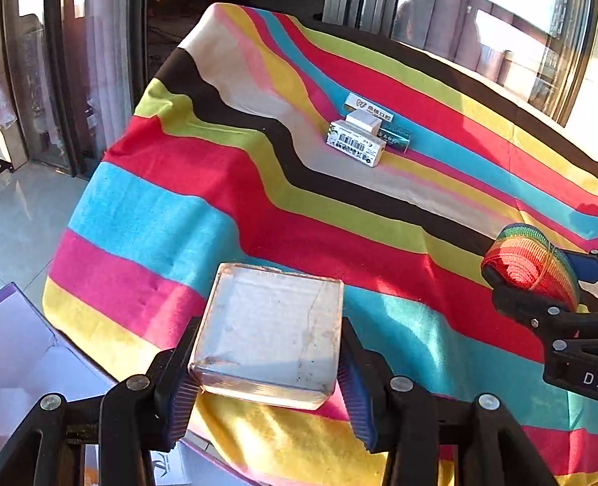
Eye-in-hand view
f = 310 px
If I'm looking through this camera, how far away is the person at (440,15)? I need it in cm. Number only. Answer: 56.8
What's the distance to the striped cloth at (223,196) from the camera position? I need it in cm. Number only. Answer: 21.7
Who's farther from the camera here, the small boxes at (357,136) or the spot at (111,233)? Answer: small boxes at (357,136)
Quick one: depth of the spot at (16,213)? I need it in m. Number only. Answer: 0.918
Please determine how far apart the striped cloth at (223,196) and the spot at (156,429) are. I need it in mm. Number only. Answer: 177
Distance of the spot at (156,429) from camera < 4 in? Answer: Yep
